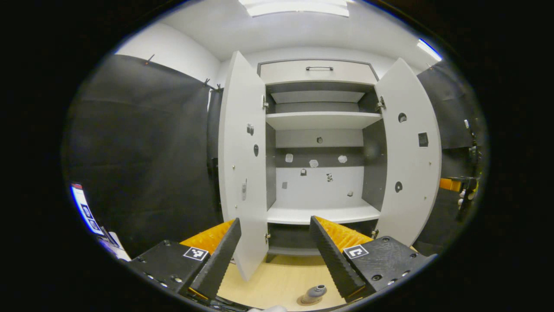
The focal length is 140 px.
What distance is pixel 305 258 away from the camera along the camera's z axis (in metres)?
0.522

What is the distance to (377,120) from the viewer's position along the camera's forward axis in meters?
0.442

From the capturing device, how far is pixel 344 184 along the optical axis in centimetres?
66.6

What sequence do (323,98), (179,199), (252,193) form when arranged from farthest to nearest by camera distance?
1. (179,199)
2. (323,98)
3. (252,193)

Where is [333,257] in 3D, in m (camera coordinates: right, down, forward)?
(0.042, 0.083, 0.070)

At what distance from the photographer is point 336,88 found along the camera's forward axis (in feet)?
1.552

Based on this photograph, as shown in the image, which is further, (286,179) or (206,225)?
(206,225)

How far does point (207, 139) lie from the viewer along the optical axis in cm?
102.5

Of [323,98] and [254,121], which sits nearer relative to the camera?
[254,121]

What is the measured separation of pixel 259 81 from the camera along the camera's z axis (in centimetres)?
41.3

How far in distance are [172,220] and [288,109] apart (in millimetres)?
1086

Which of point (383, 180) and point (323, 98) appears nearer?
point (383, 180)

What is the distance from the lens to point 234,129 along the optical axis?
0.279m

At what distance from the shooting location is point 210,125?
1041 mm

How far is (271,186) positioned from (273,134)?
0.294 metres

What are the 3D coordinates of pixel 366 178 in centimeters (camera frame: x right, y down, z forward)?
(46.2, 11.9, 59.6)

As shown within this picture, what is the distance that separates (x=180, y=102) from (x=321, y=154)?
3.362ft

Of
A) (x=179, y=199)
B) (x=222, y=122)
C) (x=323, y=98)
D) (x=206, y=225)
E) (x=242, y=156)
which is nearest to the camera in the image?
(x=222, y=122)

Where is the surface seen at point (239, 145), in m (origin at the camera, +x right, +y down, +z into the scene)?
(-0.082, -0.031, 0.300)

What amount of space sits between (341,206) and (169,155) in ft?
3.409

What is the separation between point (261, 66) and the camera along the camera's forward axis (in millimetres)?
482

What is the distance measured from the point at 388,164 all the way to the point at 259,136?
1.530 ft

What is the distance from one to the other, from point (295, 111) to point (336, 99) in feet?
0.773
